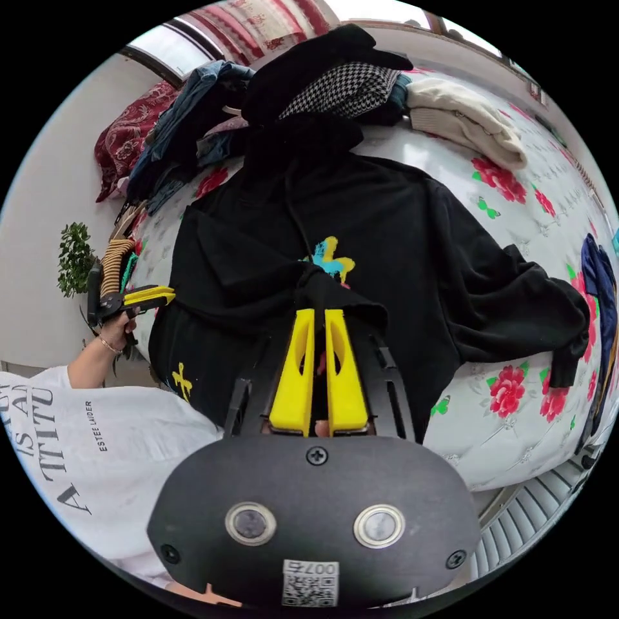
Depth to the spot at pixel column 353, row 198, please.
10.3 inches
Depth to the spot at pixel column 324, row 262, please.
10.3 inches
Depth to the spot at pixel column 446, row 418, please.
7.4 inches
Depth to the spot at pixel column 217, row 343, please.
12.0 inches
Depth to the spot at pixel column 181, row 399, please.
12.9 inches
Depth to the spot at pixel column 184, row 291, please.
13.6 inches
